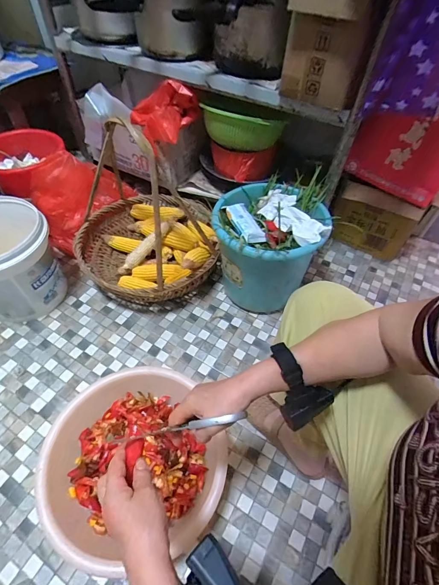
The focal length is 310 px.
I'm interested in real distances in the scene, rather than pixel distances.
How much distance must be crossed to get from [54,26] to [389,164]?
1138 millimetres

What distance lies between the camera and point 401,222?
100.8 cm

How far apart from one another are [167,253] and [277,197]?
390 millimetres

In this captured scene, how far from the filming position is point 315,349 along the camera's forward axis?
40.8cm

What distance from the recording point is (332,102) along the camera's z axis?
81.5 cm

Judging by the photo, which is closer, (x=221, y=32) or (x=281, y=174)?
(x=221, y=32)

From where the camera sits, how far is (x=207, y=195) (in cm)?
115.8

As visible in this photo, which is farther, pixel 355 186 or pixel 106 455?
pixel 355 186

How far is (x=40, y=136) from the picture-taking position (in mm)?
1094

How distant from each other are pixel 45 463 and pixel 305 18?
3.379 ft

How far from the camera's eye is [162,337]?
88.7cm

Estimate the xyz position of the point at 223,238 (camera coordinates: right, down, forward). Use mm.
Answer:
(11, -131, 751)

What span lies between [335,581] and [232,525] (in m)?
0.348

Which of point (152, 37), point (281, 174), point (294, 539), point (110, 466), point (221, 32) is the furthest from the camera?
point (281, 174)

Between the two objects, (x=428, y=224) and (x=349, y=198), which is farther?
(x=428, y=224)

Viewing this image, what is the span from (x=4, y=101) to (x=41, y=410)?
3.374ft

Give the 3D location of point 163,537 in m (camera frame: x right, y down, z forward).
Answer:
(-0.055, 0.242, 0.306)

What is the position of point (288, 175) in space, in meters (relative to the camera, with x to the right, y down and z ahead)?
(0.250, -0.423, 1.117)

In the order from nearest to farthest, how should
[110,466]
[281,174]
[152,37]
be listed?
[110,466], [152,37], [281,174]

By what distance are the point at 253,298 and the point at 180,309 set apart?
0.741ft

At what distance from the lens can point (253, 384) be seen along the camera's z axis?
0.399m

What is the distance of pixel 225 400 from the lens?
0.393 metres

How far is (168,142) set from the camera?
1.007 meters
